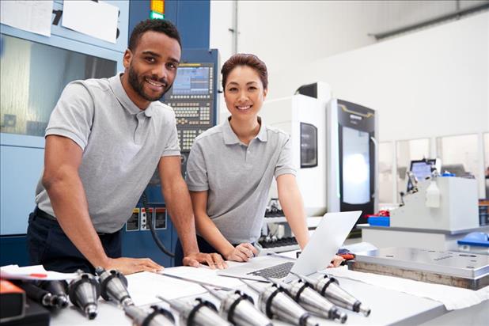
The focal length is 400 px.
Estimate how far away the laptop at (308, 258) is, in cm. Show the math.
Edges: (238, 277), (361, 211)
Actual span: about 37.2 cm
Span in pixels = sqrt((361 - 238)^2 + (277 - 211)^2) = 140 px
Depth = focal length * actual span / span in pixels = 400 * 37.2 / 140 = 106.3 cm
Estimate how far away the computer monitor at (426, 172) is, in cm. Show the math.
Edges: (407, 180), (440, 160)
Actual span: about 32.8 cm
Span in pixels = sqrt((440 - 407)^2 + (180 - 160)^2) = 39 px
Depth = focal length * actual span / span in pixels = 400 * 32.8 / 39 = 336.4 cm
